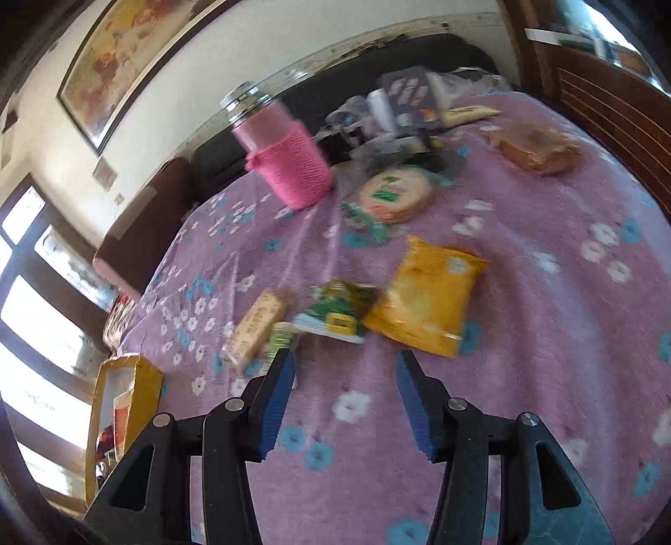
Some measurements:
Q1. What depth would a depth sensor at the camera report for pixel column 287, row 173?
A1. 288 millimetres, roughly.

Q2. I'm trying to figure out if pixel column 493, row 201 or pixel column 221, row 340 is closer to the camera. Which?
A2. Going with pixel column 493, row 201.

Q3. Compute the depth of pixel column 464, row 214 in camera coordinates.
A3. Depth: 202 millimetres.

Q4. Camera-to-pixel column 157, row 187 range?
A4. It's roughly 1230 millimetres from the lens.

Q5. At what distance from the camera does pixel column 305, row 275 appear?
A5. Approximately 248 millimetres.

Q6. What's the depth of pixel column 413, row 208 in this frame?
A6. Maybe 227 millimetres.

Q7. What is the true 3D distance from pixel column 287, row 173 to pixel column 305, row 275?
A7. That's roughly 138 millimetres.

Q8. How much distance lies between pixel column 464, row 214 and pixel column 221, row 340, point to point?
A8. They're about 273 millimetres apart.

